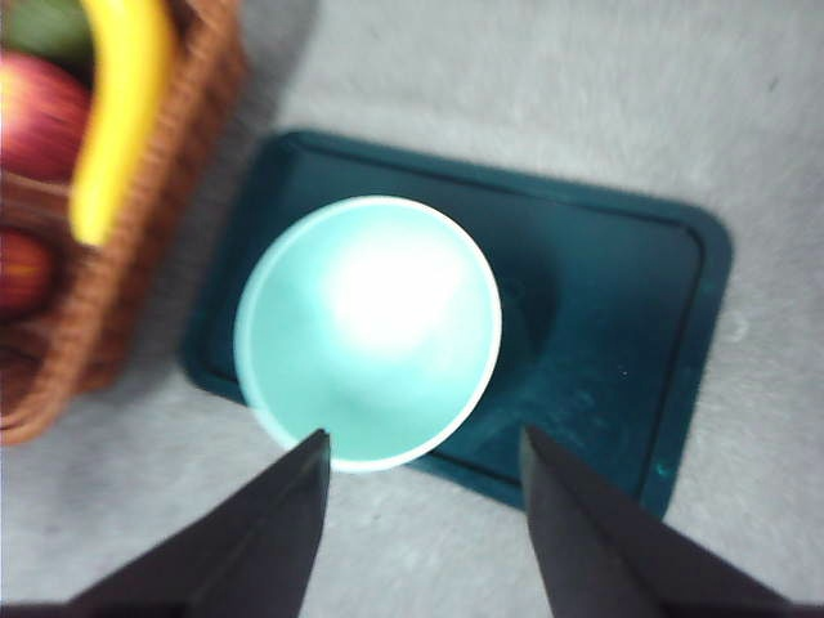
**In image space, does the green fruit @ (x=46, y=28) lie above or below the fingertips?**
In the image, the green fruit @ (x=46, y=28) is above the fingertips.

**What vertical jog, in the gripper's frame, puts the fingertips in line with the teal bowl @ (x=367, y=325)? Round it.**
It's 5 cm down in the gripper's frame.

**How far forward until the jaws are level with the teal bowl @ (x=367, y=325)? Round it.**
18 cm forward.

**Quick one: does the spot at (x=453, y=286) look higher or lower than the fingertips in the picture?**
In the picture, the spot at (x=453, y=286) appears higher than the fingertips.

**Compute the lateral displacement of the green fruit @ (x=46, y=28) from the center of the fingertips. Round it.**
My estimate is 22 cm to the left.

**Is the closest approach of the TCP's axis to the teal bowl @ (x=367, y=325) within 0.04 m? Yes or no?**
No.

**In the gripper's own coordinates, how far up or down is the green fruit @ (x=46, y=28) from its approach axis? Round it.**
Move the gripper 10 cm up.

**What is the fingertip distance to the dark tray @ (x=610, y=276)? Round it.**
Roughly 19 cm.

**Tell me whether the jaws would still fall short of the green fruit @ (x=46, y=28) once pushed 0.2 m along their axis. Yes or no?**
Yes.

